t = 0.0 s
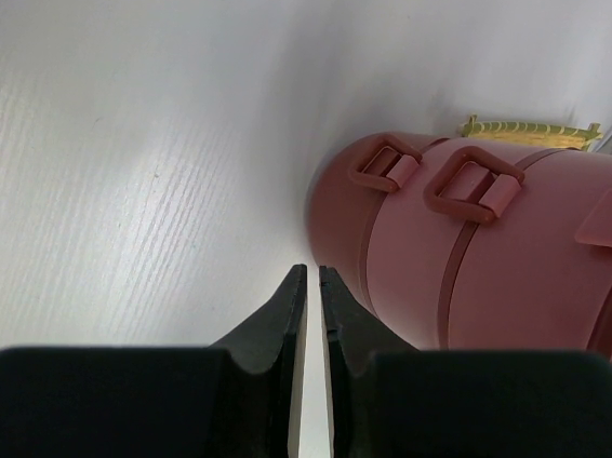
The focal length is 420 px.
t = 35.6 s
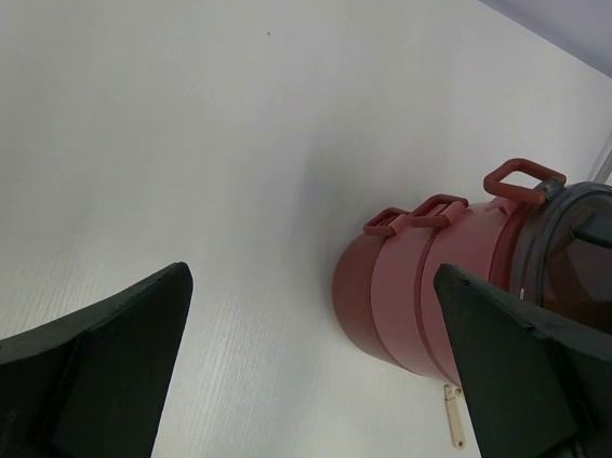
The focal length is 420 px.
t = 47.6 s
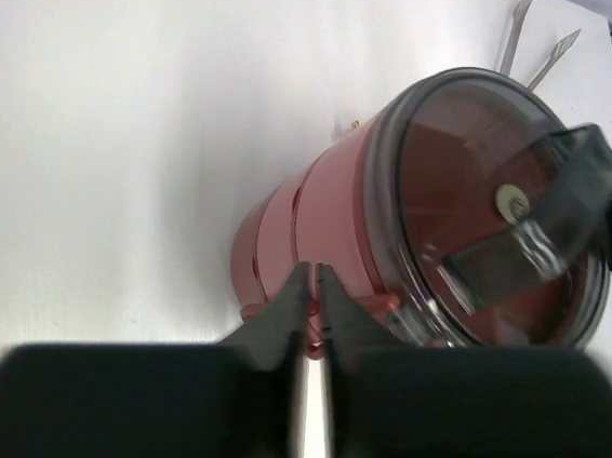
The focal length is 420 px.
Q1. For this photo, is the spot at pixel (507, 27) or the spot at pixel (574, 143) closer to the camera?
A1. the spot at pixel (574, 143)

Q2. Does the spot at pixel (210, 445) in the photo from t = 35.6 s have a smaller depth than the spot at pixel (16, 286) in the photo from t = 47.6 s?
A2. no

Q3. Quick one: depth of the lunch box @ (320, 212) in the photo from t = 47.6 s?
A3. about 21.1 cm

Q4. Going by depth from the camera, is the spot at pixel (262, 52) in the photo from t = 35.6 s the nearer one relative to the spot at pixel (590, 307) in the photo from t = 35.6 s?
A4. no

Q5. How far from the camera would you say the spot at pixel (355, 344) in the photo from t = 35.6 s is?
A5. about 43.4 cm

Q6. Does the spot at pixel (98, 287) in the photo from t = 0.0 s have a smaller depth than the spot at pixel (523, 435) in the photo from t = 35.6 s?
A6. no

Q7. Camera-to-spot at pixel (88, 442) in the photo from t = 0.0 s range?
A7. about 3.1 cm

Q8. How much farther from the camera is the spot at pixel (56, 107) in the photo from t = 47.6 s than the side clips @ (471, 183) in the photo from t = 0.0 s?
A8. 15.5 cm

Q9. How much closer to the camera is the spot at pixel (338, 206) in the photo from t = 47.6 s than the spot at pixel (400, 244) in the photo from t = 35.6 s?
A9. 12.2 cm

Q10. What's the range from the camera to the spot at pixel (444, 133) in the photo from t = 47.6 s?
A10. about 19.2 cm

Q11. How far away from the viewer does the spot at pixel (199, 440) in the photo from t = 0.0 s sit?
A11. about 4.5 cm

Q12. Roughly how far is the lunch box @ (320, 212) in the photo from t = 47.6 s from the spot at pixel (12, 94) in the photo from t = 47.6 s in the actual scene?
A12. about 28.7 cm

